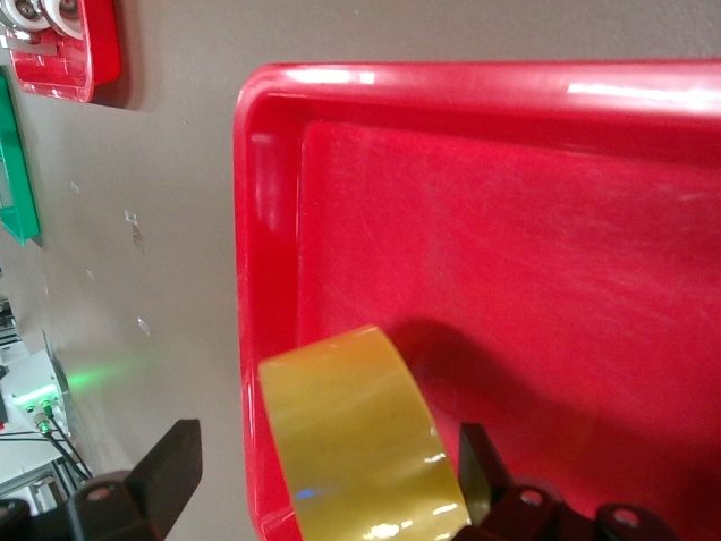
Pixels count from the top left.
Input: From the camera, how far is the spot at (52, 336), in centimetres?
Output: Looks like 102.4 centimetres.
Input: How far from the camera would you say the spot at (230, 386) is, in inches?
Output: 14.7 inches or so.
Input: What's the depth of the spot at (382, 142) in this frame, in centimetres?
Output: I'd say 19.6 centimetres.
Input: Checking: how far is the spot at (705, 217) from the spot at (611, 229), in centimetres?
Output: Straight line: 2.4 centimetres.
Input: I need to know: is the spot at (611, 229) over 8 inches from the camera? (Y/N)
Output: N.
